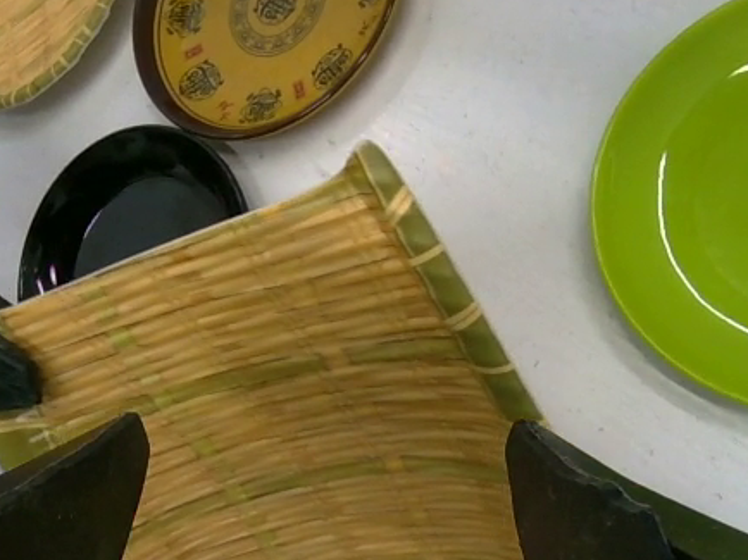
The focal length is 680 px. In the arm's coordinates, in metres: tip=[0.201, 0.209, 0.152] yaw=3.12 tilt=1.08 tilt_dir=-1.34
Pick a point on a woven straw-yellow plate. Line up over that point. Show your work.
Woven straw-yellow plate: at (11, 9)
Spot straight below the gripper: (386, 435)
Error right in the picture ≈ -0.280 m
Error up in the picture ≈ 0.258 m
Picture right, in the arm's axes = (cos(yaw), sin(yaw)) = (cos(3.12), sin(3.12)) = (-1.000, 0.022)
Picture up, in the arm's axes = (-sin(yaw), cos(yaw)) = (-0.022, -1.000)
Move = error right × picture right + error up × picture up = -0.280 × (-1.000, 0.022) + 0.258 × (-0.022, -1.000) = (0.274, -0.264) m
New position = tip + move = (0.201, 0.209) + (0.274, -0.264) = (0.475, -0.055) m
Distance to move = √(0.274² + (-0.264)²) = 0.380 m
Already lined up (within 0.02 m)? 0.380 ≥ 0.02, so no
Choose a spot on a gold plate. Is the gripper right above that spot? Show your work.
Gold plate: at (255, 23)
Spot straight below the gripper: (386, 435)
Error right in the picture ≈ -0.107 m
Error up in the picture ≈ 0.206 m
Picture right, in the arm's axes = (cos(yaw), sin(yaw)) = (cos(3.12), sin(3.12)) = (-1.000, 0.022)
Picture up, in the arm's axes = (-sin(yaw), cos(yaw)) = (-0.022, -1.000)
Move = error right × picture right + error up × picture up = -0.107 × (-1.000, 0.022) + 0.206 × (-0.022, -1.000) = (0.102, -0.208) m
New position = tip + move = (0.201, 0.209) + (0.102, -0.208) = (0.303, 0.001) m
Distance to move = √(0.102² + (-0.208)²) = 0.232 m
Lined up (within 0.02 m)? 0.232 ≥ 0.02, so no
